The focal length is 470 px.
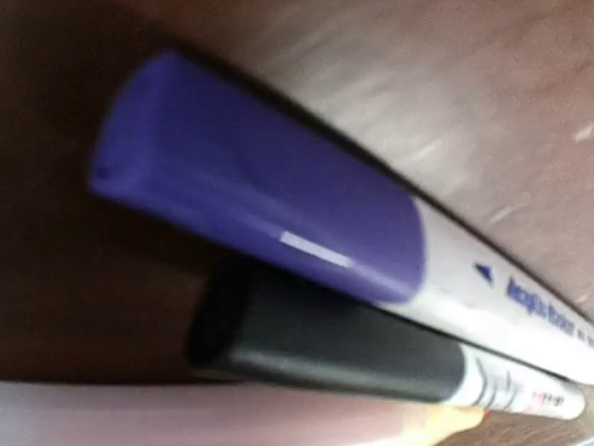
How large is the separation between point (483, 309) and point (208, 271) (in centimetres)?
3.5

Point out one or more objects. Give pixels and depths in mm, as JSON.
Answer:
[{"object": "black-capped marker", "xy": [337, 347], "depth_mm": 45}, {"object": "purple-capped marker", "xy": [267, 185], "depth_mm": 38}, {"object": "pink tube", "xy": [168, 438], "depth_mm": 56}]

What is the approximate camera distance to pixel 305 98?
41mm

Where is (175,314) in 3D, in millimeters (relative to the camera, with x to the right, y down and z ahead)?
(-15, 11, 56)

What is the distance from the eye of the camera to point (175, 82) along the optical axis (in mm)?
35

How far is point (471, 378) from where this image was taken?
6.2 cm

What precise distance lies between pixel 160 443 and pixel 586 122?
0.228ft

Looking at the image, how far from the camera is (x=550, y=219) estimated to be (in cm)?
6.5

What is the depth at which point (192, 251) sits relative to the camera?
5.0 centimetres

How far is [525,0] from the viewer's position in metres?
0.040

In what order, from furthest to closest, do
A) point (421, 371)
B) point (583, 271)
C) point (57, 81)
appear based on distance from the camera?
point (583, 271), point (421, 371), point (57, 81)

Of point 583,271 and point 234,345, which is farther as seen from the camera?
point 583,271

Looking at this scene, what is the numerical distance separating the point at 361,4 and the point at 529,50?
20 mm

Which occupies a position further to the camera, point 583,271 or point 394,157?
point 583,271

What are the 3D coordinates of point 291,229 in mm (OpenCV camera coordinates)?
(0, 1, 38)

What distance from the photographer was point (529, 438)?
6.47 inches

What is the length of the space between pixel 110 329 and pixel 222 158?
3.1cm

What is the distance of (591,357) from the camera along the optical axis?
91 millimetres
